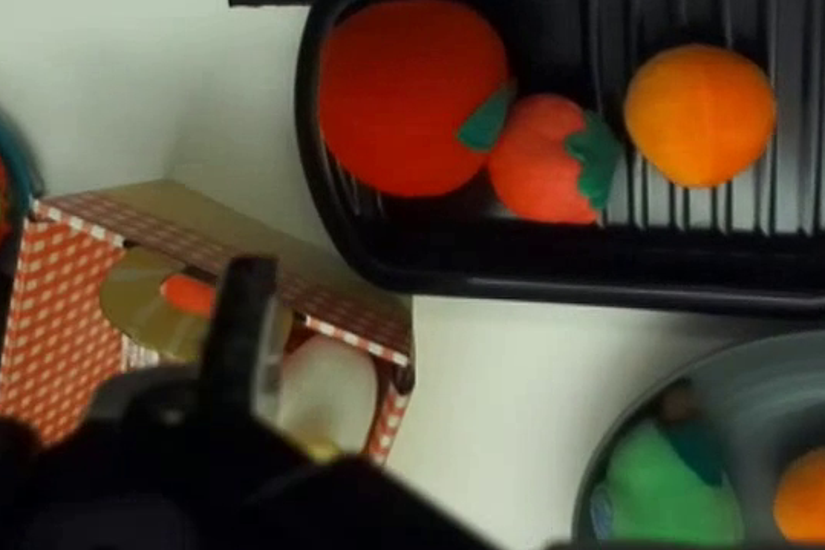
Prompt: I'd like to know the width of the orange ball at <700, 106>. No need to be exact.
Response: 58 millimeters

